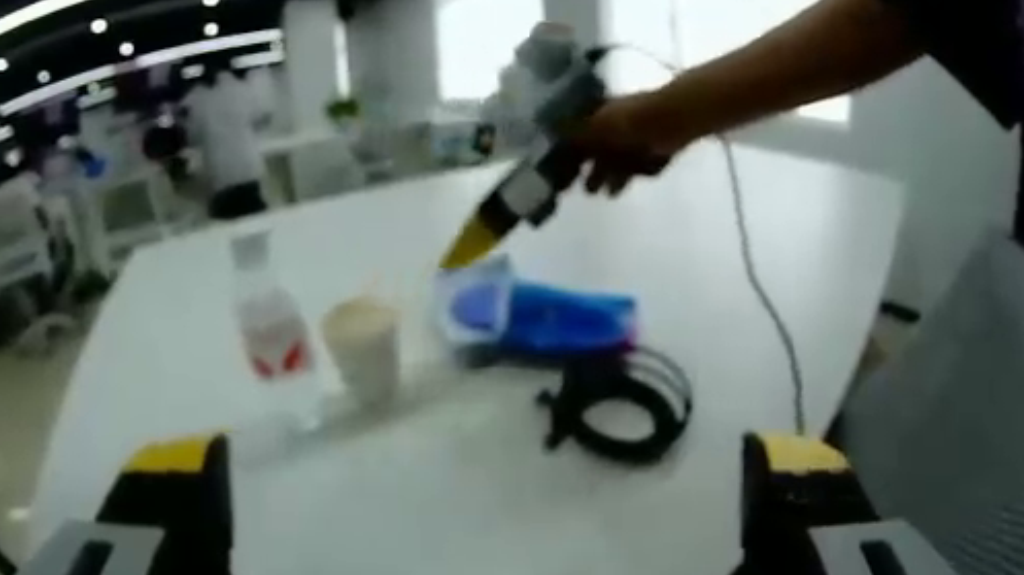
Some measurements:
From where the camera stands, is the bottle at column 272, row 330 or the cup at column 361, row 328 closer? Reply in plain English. Between the cup at column 361, row 328 and the bottle at column 272, row 330, the nearer to the camera turns out to be the bottle.
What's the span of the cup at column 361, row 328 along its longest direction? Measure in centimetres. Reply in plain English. Lengthwise, the cup at column 361, row 328 comes in at around 10 cm.
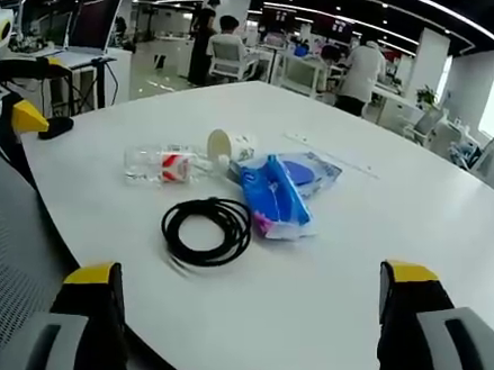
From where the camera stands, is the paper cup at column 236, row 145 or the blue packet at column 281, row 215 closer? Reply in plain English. Between the blue packet at column 281, row 215 and the paper cup at column 236, row 145, the nearer to the camera turns out to be the blue packet.
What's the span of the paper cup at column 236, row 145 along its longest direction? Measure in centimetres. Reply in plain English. Lengthwise, the paper cup at column 236, row 145 comes in at around 9 cm.
